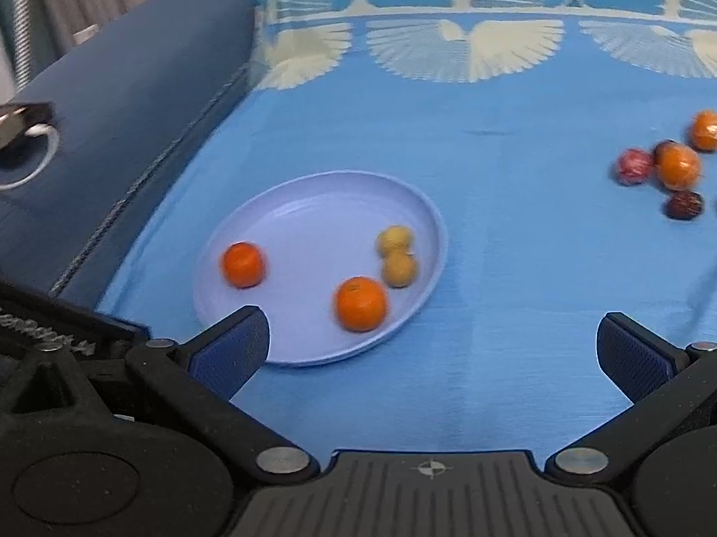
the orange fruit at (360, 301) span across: 3.6 centimeters
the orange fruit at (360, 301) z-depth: 33.1 centimeters
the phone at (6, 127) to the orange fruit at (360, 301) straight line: 35.2 centimeters
